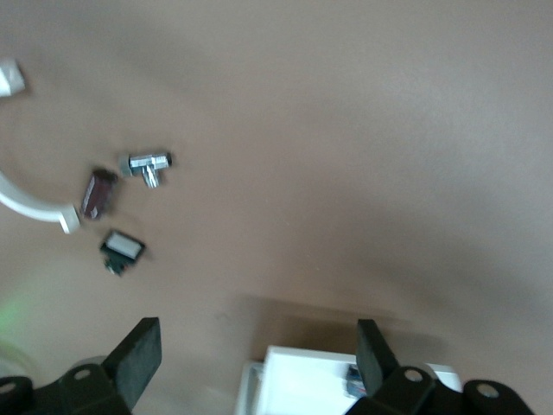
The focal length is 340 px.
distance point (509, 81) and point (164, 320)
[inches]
Between point (509, 81) and point (164, 320), the distance is 22 in.

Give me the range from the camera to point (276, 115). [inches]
The depth at point (276, 115) is 15 in.

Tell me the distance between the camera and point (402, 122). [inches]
In camera coordinates, point (402, 122) has a depth of 15 in.

